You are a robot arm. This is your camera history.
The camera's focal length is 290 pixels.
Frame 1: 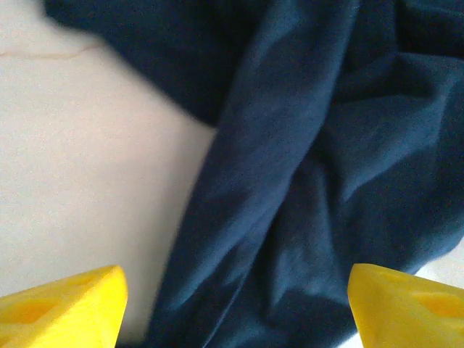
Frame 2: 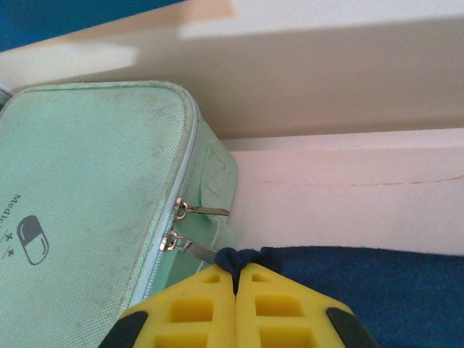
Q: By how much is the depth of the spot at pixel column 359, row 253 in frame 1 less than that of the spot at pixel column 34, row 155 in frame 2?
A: 4.3 cm
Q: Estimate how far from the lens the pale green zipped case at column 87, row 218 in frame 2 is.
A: about 17.7 cm
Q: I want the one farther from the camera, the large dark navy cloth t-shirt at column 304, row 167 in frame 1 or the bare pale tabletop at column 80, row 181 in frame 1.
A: the large dark navy cloth t-shirt
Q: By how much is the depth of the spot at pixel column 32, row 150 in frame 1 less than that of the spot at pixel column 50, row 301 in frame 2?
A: 2.1 cm
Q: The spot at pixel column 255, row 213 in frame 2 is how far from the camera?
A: about 23.0 cm
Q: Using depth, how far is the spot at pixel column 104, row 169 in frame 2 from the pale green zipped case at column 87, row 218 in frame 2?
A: about 3.2 cm
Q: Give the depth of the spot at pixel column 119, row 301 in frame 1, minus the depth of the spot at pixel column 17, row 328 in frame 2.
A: -7.2 cm
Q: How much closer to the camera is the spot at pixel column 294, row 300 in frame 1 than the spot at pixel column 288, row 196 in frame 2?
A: 5.5 cm
